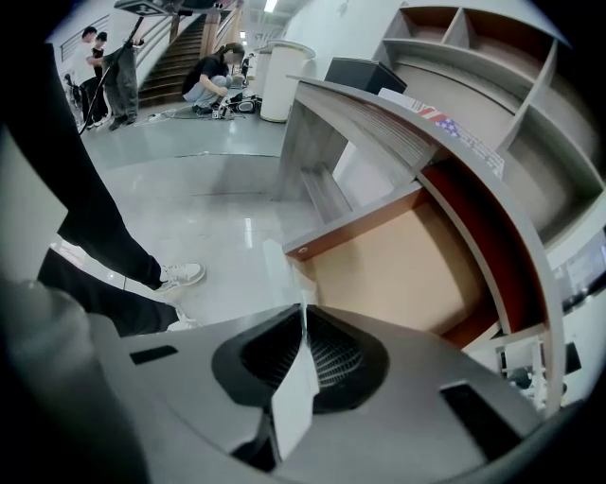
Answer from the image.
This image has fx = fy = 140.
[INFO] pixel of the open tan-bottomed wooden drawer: (408,266)
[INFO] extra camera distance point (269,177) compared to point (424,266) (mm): 682
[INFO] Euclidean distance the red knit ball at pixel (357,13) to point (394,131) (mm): Not in frame
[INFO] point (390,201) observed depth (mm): 151
